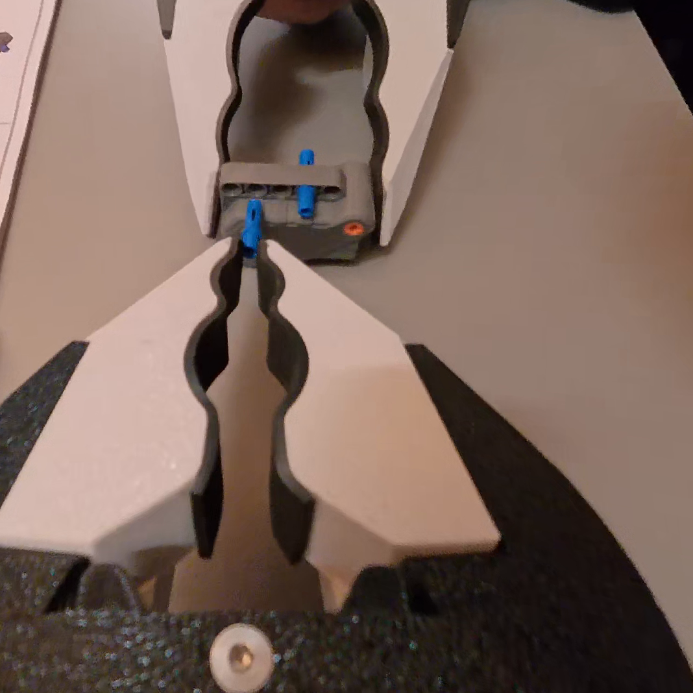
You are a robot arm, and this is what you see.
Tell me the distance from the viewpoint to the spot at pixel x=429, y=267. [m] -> 0.201 meters
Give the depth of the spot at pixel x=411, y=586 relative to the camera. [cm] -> 6.6 centimeters
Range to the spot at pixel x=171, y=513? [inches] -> 2.6 inches
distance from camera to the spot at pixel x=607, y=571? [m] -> 0.071 meters
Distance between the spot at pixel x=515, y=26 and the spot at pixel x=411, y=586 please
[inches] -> 10.7 inches
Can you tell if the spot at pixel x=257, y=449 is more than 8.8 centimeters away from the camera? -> yep
